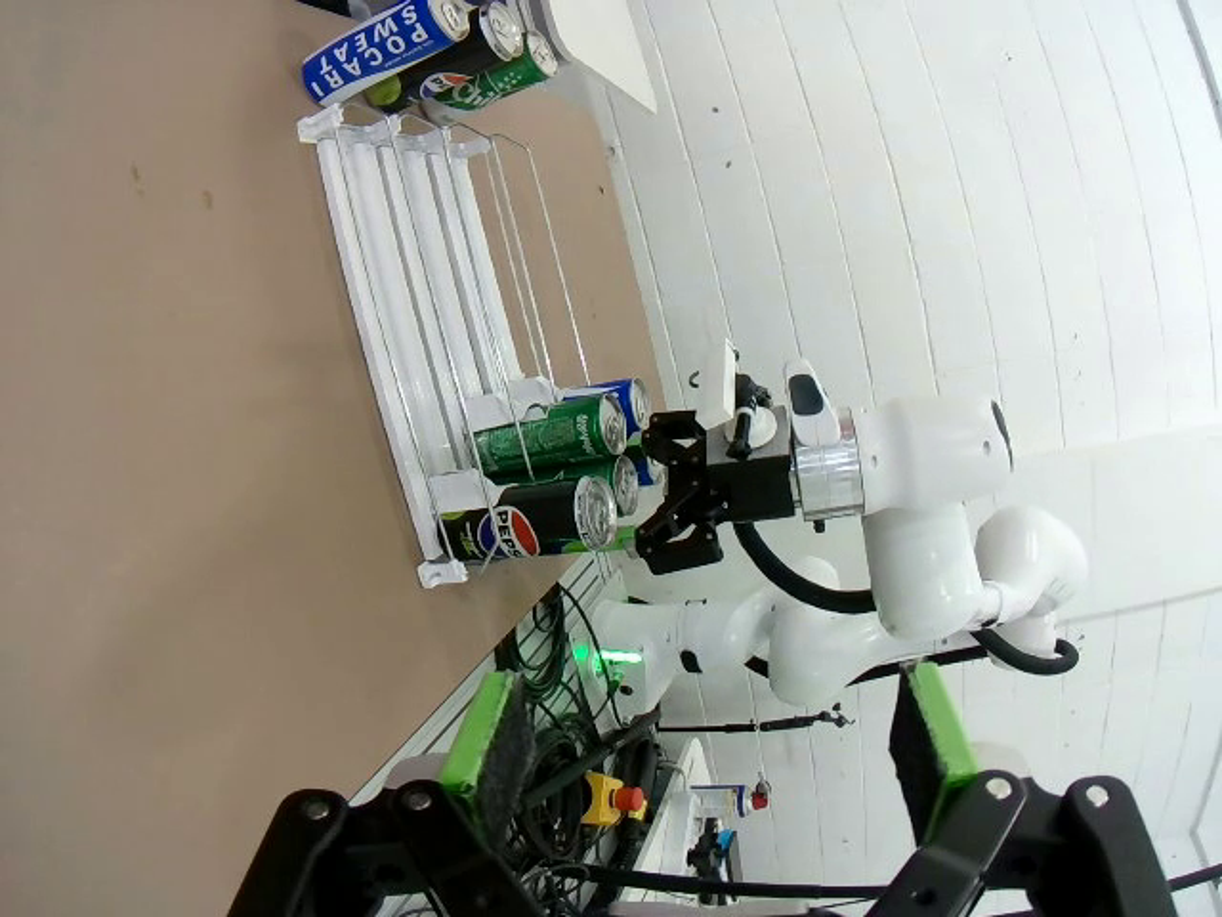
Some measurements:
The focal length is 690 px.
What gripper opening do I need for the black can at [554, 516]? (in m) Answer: I'd say 0.050 m.
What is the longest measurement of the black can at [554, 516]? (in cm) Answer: Roughly 13.4 cm.
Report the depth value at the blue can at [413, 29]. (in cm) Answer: Maybe 40.9 cm.
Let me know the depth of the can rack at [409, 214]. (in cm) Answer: Roughly 55.3 cm from the viewpoint.
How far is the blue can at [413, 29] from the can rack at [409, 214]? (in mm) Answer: They're about 175 mm apart.
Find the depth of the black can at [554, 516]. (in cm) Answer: I'd say 48.9 cm.
